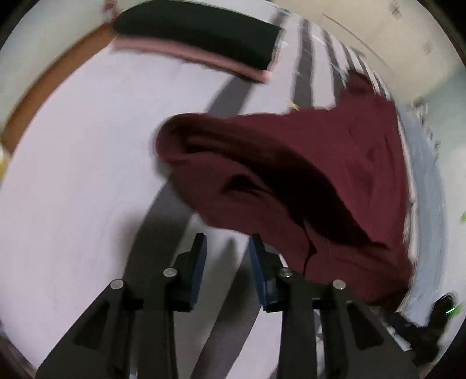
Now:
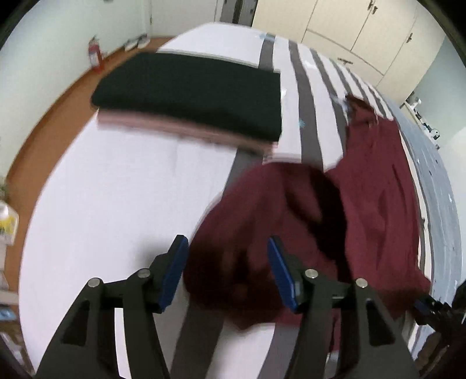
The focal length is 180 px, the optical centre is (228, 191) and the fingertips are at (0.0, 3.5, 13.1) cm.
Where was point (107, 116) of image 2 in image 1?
[123, 41]
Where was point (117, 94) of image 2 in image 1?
[139, 20]
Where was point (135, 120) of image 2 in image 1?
[147, 44]
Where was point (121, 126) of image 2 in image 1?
[133, 50]
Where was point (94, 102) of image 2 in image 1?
[115, 28]
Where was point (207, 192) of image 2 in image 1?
[199, 100]
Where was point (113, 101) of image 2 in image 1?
[135, 25]
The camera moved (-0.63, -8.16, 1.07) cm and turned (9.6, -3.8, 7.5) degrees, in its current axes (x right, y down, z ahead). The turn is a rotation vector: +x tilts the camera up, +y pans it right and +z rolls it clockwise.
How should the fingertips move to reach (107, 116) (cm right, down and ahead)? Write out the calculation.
In image 1: (123, 41)
Lens distortion: too large to triangulate
Depth by eye ≈ 21.3 cm
Right of the camera ≈ -18.8 cm
Down from the camera ≈ -11.6 cm
From the fingertips = (right, down, depth) - fingertips = (-18.8, -11.6, 21.3) - (0.0, 3.5, 13.1) = (-18.8, -15.1, 8.2) cm
Is that point where the fingertips would close? no
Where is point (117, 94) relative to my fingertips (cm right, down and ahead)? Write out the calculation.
In image 1: (139, 20)
Lens distortion: too large to triangulate
Depth by eye ≈ 20.0 cm
Right of the camera ≈ -16.6 cm
Down from the camera ≈ -14.5 cm
From the fingertips = (right, down, depth) - fingertips = (-16.6, -14.5, 20.0) - (0.0, 3.5, 13.1) = (-16.6, -18.0, 6.9) cm
Is that point where the fingertips would close? no
